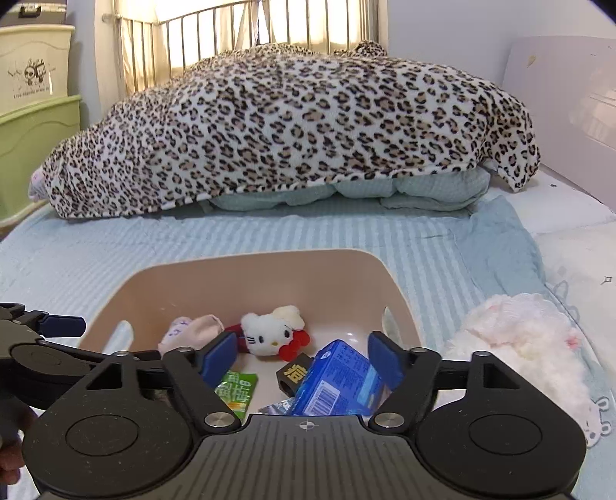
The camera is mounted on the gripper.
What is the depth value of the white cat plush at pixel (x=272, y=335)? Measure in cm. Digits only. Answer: 31.6
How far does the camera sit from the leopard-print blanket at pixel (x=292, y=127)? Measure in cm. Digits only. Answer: 52.6
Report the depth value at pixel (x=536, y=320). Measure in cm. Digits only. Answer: 19.7
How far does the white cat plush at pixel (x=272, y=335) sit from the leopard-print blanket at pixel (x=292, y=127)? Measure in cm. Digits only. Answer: 41.6
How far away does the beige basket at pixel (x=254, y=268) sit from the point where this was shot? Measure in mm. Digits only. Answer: 323
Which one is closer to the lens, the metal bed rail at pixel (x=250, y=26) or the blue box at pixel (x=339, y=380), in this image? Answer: blue box
